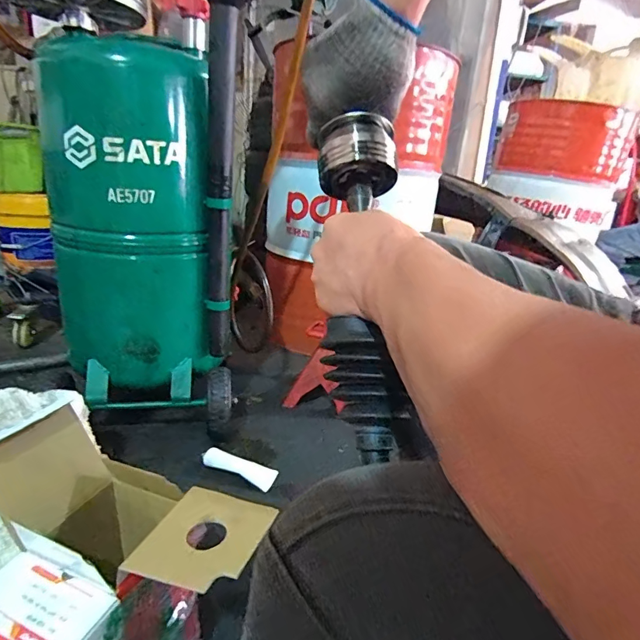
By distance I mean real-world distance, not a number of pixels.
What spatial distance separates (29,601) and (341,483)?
351 millimetres

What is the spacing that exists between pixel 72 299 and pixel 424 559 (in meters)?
0.991

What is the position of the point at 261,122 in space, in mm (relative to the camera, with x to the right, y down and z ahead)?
(-251, -850, 1855)

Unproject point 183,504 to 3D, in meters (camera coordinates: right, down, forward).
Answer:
(-0.135, 0.183, 0.426)

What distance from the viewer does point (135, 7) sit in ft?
2.723

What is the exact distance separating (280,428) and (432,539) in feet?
2.878

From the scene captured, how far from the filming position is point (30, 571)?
38.0 centimetres

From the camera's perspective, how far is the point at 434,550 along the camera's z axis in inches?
5.36

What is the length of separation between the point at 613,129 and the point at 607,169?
16.5cm

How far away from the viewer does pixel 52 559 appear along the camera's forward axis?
38.7cm

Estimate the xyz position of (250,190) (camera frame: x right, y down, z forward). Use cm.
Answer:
(-32.3, -60.1, 199.1)

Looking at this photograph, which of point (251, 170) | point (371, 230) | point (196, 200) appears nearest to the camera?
point (371, 230)

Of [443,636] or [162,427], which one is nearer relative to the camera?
[443,636]

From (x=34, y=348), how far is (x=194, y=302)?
0.737 m

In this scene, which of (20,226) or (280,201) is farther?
(20,226)

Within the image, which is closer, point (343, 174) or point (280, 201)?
point (343, 174)

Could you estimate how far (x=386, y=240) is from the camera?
30.7cm

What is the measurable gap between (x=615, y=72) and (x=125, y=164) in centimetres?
214.8

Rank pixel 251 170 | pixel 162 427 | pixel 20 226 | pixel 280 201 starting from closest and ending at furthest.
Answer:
pixel 162 427
pixel 280 201
pixel 20 226
pixel 251 170

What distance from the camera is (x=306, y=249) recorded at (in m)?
1.281

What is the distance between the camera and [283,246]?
1.370 metres

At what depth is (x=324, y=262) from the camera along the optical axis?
35.0 centimetres

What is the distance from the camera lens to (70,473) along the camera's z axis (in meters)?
0.465
